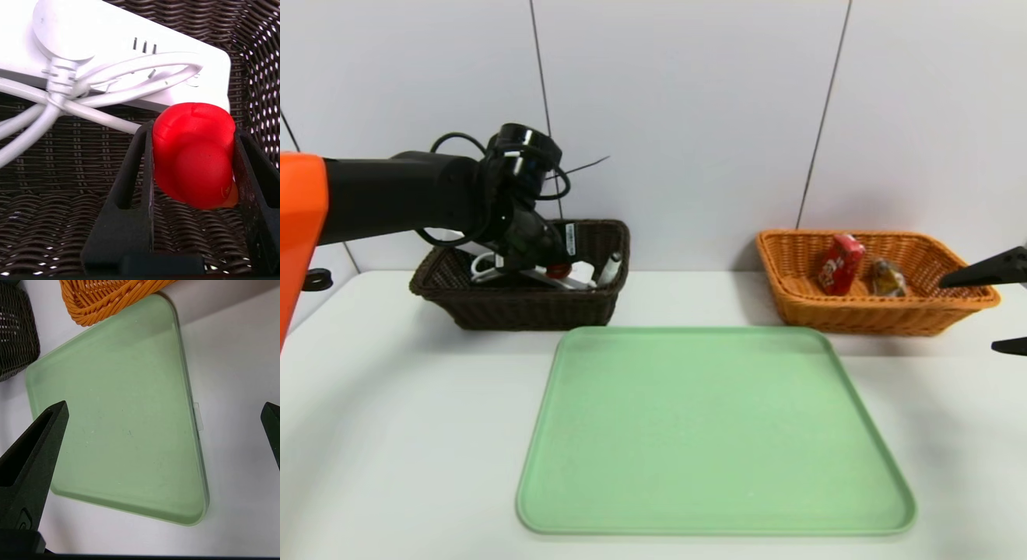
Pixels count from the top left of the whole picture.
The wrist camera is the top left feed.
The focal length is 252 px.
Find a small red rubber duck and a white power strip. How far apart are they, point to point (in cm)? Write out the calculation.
Small red rubber duck: pixel (195, 155), depth ≈ 9.8 cm
White power strip: pixel (0, 47), depth ≈ 11.2 cm
Gap in the image plane ≈ 9.9 cm
Depth gap = 11.2 - 9.8 = 1.4 cm
Distance = √(gap in the image plane² + depth gap²) = √(9.9² + 1.4²) = 10.0 cm
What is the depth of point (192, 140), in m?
0.105
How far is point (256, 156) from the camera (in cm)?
9.6
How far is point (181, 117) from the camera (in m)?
0.107
